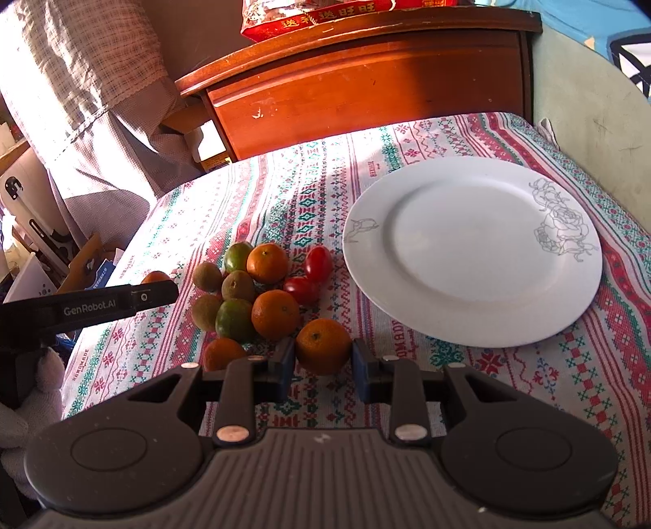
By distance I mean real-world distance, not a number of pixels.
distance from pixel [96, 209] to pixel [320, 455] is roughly 70 cm
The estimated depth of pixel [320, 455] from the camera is 5 cm.
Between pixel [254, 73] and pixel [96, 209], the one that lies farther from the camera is pixel [96, 209].
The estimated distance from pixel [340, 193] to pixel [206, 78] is 25 cm.
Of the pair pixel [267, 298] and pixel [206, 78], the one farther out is pixel [206, 78].
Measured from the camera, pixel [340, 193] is 29 cm away.
